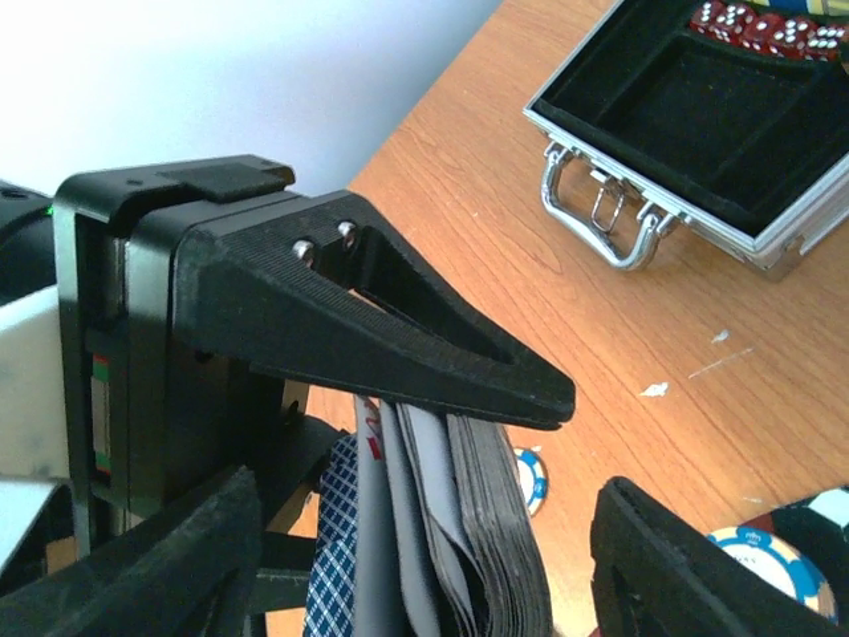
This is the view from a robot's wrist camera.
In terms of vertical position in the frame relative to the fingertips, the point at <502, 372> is further up.
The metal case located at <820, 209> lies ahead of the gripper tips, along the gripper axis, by 14 cm.
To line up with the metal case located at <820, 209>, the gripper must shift right.
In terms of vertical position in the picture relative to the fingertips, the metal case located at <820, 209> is further up.
